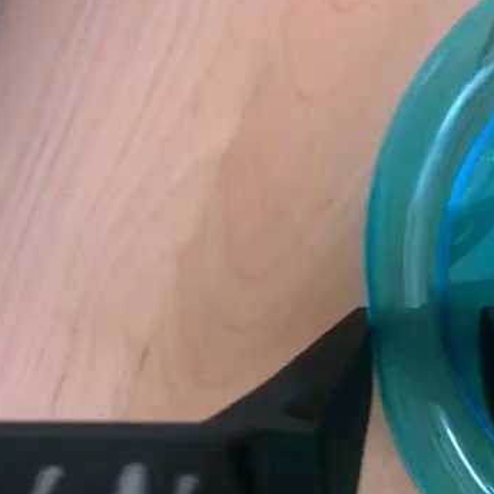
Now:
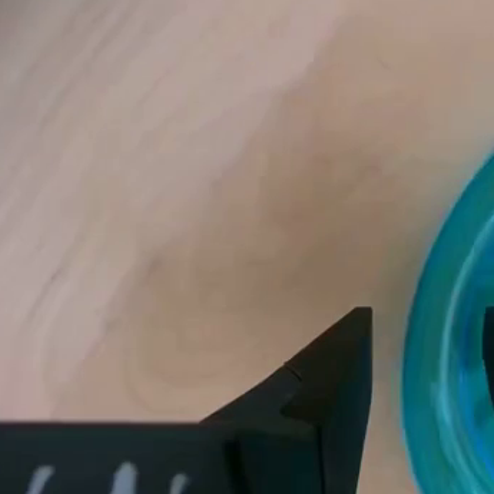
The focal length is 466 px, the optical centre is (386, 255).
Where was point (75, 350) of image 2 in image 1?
hidden
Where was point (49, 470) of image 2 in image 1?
on the gripper
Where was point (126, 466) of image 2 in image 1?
on the gripper
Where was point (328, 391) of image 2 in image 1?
on the gripper
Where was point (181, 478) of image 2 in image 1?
on the gripper
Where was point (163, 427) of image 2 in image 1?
on the gripper
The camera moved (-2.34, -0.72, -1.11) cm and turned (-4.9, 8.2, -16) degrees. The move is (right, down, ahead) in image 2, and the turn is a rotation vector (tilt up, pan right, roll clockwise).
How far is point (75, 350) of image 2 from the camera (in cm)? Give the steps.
Same point in image 1: hidden, so can't triangulate
Estimated depth ≈ 10.3 cm
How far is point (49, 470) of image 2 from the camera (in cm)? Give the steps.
Same point in image 1: it moves with the camera, so can't triangulate
Estimated depth ≈ 3.5 cm
